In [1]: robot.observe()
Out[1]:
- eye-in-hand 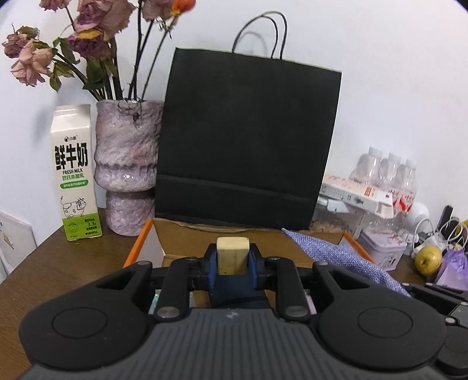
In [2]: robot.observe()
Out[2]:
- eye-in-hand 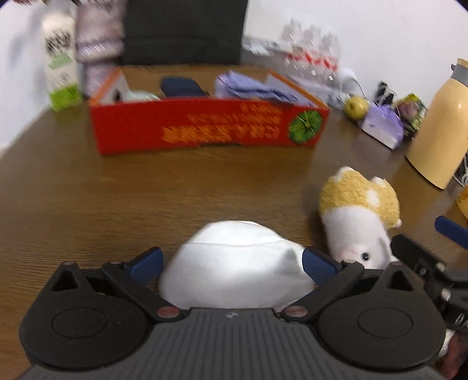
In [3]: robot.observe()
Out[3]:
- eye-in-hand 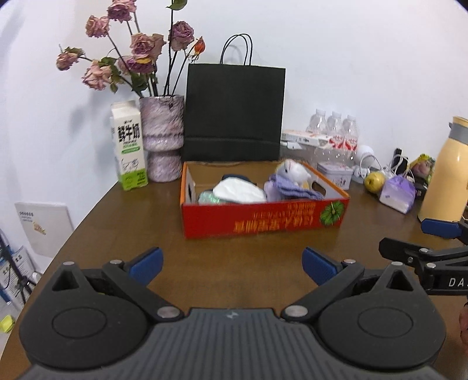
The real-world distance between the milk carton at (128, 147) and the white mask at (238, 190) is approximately 311 millimetres.
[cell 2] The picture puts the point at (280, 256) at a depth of 144 millimetres.
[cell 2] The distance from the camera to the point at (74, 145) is 252 millimetres.
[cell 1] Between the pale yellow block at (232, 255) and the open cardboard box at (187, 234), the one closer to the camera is the pale yellow block.
